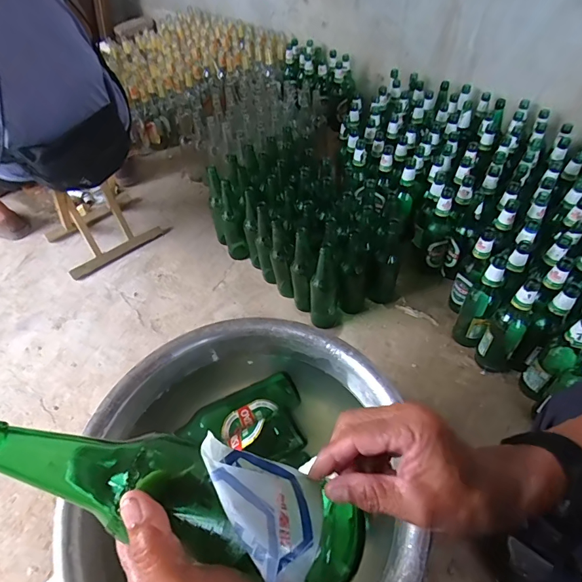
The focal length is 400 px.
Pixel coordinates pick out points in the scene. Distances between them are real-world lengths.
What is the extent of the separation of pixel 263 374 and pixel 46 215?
1210 mm

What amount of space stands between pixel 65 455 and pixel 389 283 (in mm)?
946

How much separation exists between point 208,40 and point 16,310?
5.036 ft

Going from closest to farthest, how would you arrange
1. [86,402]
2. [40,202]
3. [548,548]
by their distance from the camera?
1. [548,548]
2. [86,402]
3. [40,202]

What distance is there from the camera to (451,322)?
103.8 centimetres

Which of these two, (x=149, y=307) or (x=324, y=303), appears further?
(x=149, y=307)

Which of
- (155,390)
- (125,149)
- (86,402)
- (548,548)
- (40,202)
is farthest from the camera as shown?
(40,202)

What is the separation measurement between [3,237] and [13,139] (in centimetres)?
58.0

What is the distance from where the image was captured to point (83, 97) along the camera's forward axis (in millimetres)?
927

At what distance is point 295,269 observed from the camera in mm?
963

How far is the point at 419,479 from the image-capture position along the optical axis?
254 mm

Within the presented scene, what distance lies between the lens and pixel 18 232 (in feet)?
4.34

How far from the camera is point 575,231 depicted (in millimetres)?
874

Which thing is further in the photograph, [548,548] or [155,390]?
[155,390]

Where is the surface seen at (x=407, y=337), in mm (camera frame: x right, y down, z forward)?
(294, 118, 1003)

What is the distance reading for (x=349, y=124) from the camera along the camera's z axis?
1289 mm

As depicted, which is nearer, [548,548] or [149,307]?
[548,548]

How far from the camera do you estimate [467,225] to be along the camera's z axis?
3.385 feet

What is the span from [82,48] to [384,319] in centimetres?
97.2

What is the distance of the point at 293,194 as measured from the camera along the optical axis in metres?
1.04

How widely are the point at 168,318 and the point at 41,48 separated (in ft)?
2.17

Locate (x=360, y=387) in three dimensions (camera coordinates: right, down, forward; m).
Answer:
(0.104, 0.144, 0.598)

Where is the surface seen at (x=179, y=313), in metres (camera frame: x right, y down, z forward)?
(-0.308, 0.062, 1.097)
